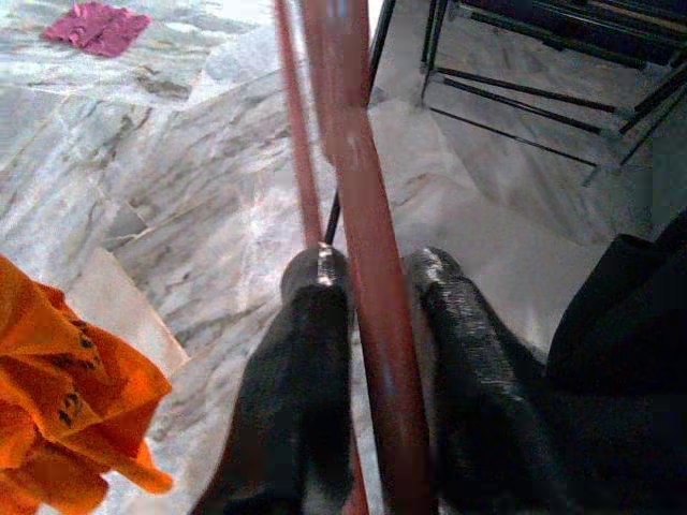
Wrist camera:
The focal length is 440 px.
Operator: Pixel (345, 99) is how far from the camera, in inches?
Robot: 3.7 inches
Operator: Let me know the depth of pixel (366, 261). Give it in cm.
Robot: 7.9 centimeters
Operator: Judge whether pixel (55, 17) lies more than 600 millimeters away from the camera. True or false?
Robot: true
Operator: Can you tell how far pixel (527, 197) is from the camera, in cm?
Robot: 105.0 centimeters
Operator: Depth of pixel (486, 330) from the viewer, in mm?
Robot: 66 millimeters
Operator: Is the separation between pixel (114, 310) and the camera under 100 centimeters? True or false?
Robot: true
